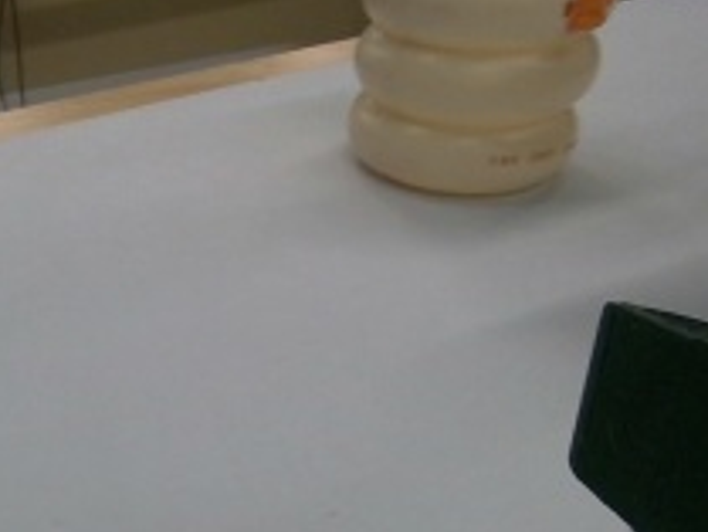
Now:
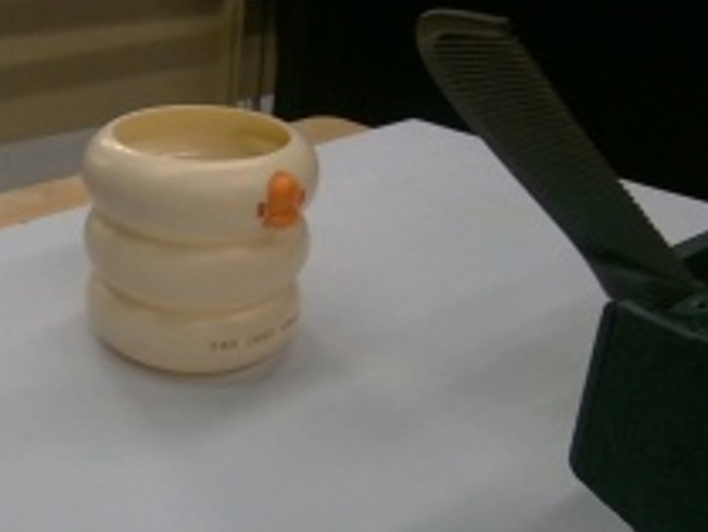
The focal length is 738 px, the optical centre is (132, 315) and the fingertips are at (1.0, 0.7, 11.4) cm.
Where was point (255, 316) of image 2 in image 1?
[538, 134]
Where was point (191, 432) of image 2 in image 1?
[462, 241]
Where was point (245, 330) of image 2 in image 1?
[527, 146]
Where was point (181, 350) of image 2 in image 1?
[457, 167]
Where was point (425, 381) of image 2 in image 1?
out of view
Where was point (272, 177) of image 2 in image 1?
out of view
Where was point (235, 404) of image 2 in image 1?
[509, 220]
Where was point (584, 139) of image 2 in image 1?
out of view
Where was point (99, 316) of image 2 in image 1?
[363, 144]
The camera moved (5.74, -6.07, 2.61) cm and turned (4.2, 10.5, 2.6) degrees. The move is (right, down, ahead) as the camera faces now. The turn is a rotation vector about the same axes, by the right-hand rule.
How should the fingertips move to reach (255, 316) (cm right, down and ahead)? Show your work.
In image 1: (538, 134)
Lens distortion: small
Without the rotation = (538, 134) rotated by (-4.2, -10.5, -2.6) degrees = (365, 188)
Shift in y = 188 - 316 = -128 px
Pixels from centre = 188 - 315 = -127 px
Depth = (focal length * move down - pixels from centre * move ahead) / shift = (738 * (-6.07) - (-127) * 2.61) / (-128) = (-4479.66 - (-331.47)) / (-128) = -4148.19 / (-128) = 32.4 cm
Right of the camera = (x - centre x) * depth / focal length = (255 - 132) * 32.4 / 738 = 5.4 cm
Down from the camera = (y - centre y) * depth / focal length = (316 - 315) * 32.4 / 738 = 0.0 cm
From the fingertips = (right, down, depth) - fingertips = (5.4, 0.0, 32.4) - (1.0, 0.7, 11.4) = (4.4, -0.7, 21.0) cm
Between the fingers? no
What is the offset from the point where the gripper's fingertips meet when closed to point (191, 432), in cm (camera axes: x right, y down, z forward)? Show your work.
In image 1: (462, 241)
Lens distortion: small
Without the rotation = (462, 241) rotated by (-4.2, -10.5, -2.6) degrees = (307, 287)
Shift in y = 287 - 432 = -145 px
Pixels from centre = 287 - 315 = -28 px
Depth = (focal length * move down - pixels from centre * move ahead) / shift = (738 * (-6.07) - (-28) * 2.61) / (-145) = (-4479.66 - (-73.08)) / (-145) = -4406.58 / (-145) = 30.4 cm
Right of the camera = (x - centre x) * depth / focal length = (191 - 132) * 30.4 / 738 = 2.4 cm
Down from the camera = (y - centre y) * depth / focal length = (432 - 315) * 30.4 / 738 = 4.8 cm
From the fingertips = (right, down, depth) - fingertips = (2.4, 4.8, 30.4) - (1.0, 0.7, 11.4) = (1.4, 4.1, 19.0) cm
Between the fingers? no
